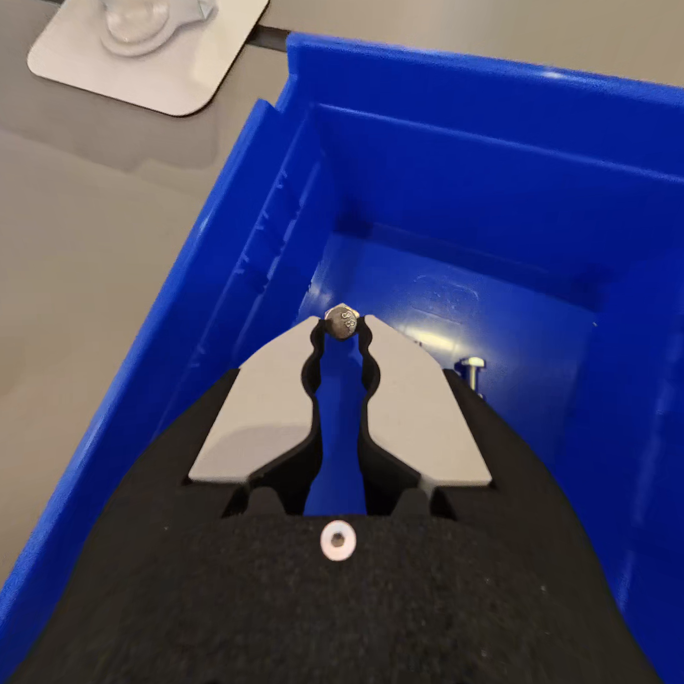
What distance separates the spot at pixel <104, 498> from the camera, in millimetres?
Estimated at 107 millimeters.
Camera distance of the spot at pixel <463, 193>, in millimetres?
I'd say 159 millimeters.
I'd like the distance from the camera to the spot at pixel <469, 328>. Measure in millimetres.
Roughly 188 millimeters from the viewpoint.
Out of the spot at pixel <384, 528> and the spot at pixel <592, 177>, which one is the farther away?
The spot at pixel <592, 177>, by depth.
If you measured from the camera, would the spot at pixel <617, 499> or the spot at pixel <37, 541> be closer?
The spot at pixel <37, 541>.
